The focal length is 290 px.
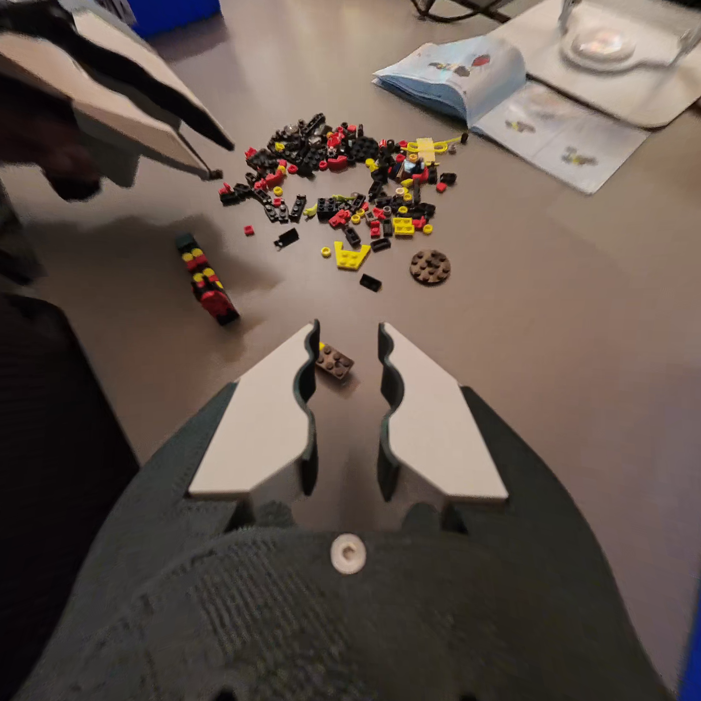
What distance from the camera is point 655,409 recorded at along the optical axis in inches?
7.58

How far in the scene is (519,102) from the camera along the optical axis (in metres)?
0.31

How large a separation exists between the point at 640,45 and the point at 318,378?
0.52 meters

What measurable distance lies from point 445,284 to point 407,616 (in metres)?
0.22

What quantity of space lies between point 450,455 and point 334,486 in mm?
130

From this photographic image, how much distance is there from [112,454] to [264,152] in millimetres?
294

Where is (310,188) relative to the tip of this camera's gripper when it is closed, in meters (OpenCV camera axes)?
(-0.038, -0.140, 0.127)

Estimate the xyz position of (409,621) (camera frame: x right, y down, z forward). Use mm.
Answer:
(8, 39, 43)

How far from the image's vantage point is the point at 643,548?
0.17 meters

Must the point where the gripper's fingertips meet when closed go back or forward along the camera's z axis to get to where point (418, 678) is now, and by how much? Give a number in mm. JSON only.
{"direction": "back", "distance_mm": 115}

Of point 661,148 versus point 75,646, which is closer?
point 75,646

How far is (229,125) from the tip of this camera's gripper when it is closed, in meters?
0.31

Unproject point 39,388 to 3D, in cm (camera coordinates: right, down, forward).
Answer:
(-18.8, 2.3, 17.8)

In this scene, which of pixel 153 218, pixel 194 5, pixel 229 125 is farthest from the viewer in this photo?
pixel 194 5

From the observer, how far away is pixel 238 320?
0.23 metres

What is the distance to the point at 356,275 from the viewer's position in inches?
9.48

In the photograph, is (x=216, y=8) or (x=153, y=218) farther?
(x=216, y=8)

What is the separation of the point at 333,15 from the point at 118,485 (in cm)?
59.1

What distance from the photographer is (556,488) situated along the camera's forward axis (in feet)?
0.21

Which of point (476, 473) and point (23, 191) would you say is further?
point (23, 191)

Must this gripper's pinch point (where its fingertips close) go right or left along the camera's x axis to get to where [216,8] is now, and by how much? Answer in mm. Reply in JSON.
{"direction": "left", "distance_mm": 185}

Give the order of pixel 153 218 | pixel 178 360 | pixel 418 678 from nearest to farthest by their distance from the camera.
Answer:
pixel 418 678, pixel 178 360, pixel 153 218

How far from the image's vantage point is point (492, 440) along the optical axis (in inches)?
2.95

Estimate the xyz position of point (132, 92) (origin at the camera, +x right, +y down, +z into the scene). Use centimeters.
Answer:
(-14.0, -16.5, 18.9)

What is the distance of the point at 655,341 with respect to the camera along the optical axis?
0.21 m

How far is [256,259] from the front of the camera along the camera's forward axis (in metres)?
0.25

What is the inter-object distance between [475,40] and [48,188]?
0.47 m
